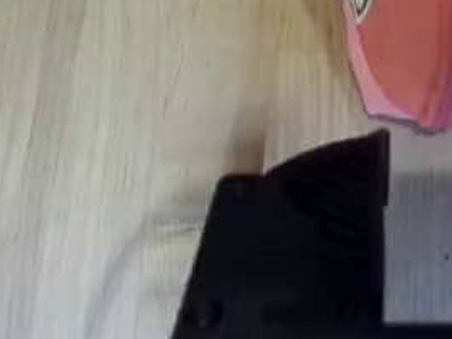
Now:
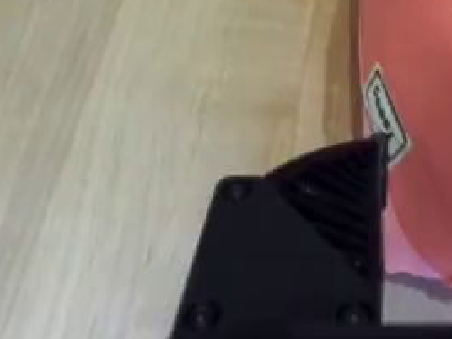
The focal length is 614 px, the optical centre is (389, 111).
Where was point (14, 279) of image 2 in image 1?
[56, 128]
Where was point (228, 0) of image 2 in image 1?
out of view
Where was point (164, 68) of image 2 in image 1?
out of view
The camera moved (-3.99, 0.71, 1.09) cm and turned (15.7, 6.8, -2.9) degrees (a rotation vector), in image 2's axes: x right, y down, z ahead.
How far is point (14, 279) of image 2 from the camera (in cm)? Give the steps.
Match in image 1: (56, 128)
Lens distortion: small
Without the rotation = (56, 128) rotated by (-15.7, -6.8, 2.9) degrees = (-69, 289)
Disparity in x = -69 − 14 = -83 px
Pixels from centre = -69 − 389 = -458 px
Depth = (focal length × move right − pixels from centre × move ahead) / disparity = (614 × (-3.99) − (-458) × 1.09) / (-83) = (-2449.86 − (-499.22)) / (-83) = -1950.64 / (-83) = 23.5 cm
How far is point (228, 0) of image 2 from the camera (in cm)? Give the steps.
Match in image 1: out of view, so can't triangulate
Depth by eye ≈ 30.8 cm
